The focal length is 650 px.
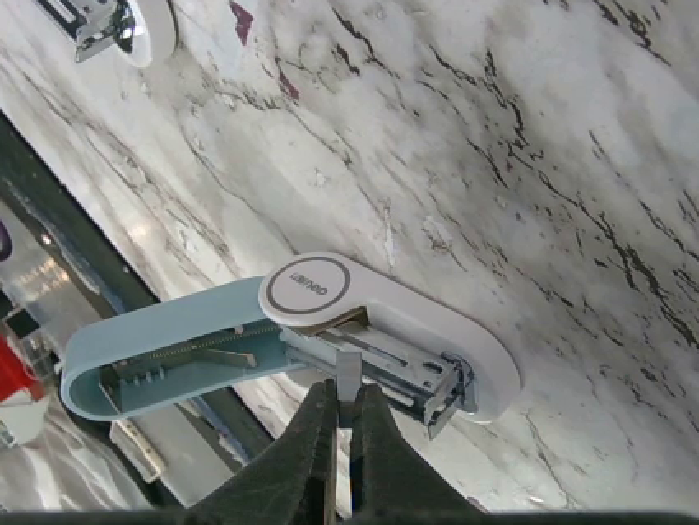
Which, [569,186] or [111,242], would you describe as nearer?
[569,186]

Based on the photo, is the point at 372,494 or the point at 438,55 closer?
the point at 372,494

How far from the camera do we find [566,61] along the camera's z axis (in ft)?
0.302

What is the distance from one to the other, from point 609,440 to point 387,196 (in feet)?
0.231

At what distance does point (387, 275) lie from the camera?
15.9cm

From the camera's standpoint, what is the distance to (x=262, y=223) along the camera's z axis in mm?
192

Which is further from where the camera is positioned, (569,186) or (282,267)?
(282,267)

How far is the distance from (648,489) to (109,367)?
0.426 feet

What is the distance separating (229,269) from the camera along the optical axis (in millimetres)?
233

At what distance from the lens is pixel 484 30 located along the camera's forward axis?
0.099 m

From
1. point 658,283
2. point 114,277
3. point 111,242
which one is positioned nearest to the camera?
point 658,283

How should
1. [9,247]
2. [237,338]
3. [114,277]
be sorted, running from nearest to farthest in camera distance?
[237,338] < [114,277] < [9,247]

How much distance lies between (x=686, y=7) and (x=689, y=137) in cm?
1.7

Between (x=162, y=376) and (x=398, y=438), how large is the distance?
0.083 metres

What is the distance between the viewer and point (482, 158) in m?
0.114

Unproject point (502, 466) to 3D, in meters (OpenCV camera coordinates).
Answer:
(0.042, 0.056, 0.171)

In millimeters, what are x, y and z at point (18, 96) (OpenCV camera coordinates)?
(-146, -73, 297)

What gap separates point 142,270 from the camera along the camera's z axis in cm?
32.1

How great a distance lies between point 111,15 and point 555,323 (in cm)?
12.4

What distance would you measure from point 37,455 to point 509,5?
4.120ft

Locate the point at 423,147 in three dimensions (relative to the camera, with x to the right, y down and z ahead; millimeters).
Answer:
(14, -22, 124)

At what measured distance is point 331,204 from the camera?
159 mm

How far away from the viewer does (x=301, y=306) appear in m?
0.156
